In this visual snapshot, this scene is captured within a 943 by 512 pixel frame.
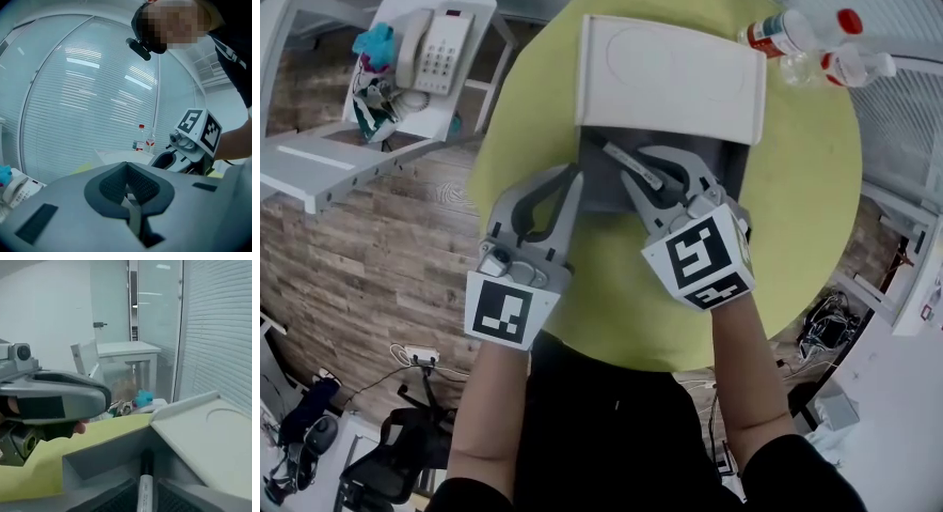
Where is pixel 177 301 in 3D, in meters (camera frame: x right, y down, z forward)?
(0.288, -0.530, 0.719)

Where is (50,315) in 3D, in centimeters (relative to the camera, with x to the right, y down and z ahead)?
(-108.9, -104.1, 173.7)

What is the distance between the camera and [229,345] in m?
0.411

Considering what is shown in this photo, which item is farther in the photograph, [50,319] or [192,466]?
[50,319]

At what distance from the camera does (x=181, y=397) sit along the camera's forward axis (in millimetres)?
857

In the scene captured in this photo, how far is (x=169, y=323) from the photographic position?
858 mm

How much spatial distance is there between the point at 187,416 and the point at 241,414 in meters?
0.088

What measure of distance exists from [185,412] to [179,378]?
0.736m

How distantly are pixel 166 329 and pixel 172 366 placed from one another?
28.3 cm

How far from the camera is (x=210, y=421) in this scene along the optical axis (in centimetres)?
13.8

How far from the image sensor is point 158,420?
0.150 metres

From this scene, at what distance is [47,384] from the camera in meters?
0.105

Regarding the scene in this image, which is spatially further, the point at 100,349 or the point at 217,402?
the point at 100,349

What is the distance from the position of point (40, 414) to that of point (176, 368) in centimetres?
83.8

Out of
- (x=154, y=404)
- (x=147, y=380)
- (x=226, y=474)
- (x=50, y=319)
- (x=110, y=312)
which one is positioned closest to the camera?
(x=226, y=474)

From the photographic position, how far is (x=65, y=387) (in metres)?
0.106

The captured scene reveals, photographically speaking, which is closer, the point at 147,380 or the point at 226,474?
the point at 226,474

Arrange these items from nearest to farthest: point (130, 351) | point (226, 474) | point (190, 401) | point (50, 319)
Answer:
point (226, 474), point (190, 401), point (130, 351), point (50, 319)

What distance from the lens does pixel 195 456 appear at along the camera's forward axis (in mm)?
99

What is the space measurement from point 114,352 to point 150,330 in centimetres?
59.3

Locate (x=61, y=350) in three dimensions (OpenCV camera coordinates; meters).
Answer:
(-0.935, -0.535, 1.860)

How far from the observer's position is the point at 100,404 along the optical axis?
0.117 meters

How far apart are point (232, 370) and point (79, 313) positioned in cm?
205.2
